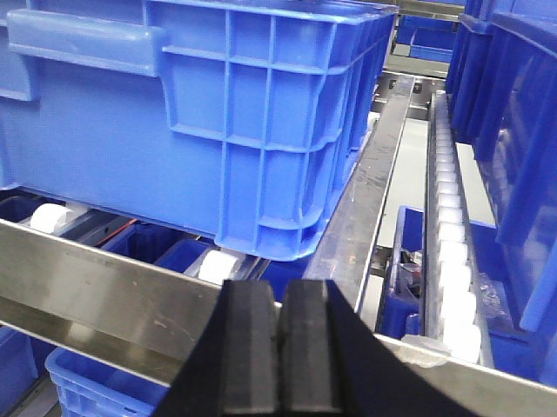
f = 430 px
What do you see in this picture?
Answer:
I see blue plastic bins on a metal rack with rows of white rollers, with more blue plastic below and dark gripper parts at the bottom edge.
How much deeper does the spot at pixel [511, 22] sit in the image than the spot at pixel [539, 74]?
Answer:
around 8.0cm
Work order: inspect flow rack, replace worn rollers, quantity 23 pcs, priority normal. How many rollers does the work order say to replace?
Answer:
23 pcs
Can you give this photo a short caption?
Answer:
Blue plastic bins on a roller rack
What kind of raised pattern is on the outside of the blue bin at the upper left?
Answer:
It has raised horizontal and vertical ribs that divide its outer walls into panels.
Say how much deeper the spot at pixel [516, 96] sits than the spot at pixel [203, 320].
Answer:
around 15.2cm
